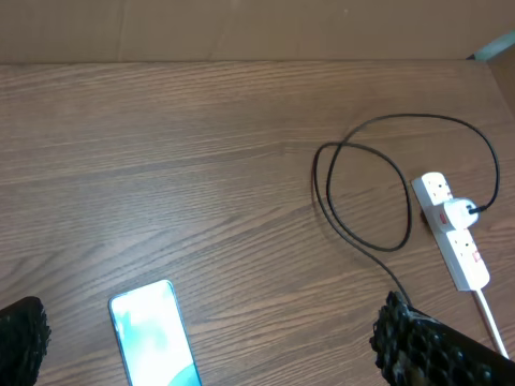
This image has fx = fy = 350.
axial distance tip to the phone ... 0.237 m
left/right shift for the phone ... 0.086 m to the left
